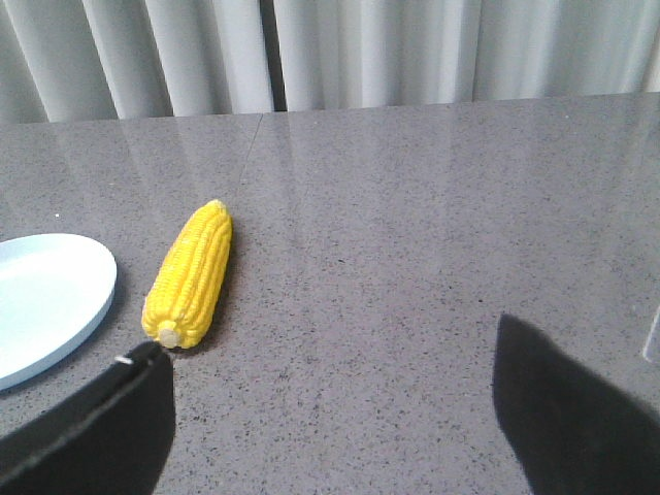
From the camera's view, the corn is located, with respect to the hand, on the left.
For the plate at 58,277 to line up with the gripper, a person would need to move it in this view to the right.
